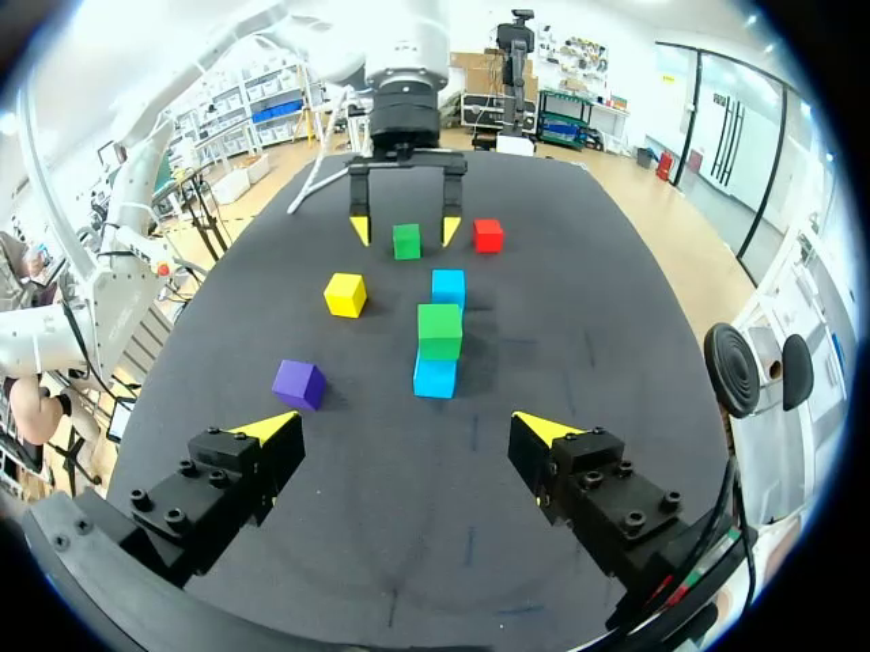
If this photo is mirrored horizontally, which side of the blue cube at <432, 374> will the purple cube at <301, 383> be on, left or right? right
Does hugging the left side of the frame give more or less clearance from the purple cube at <301, 383> than hugging the right side? less
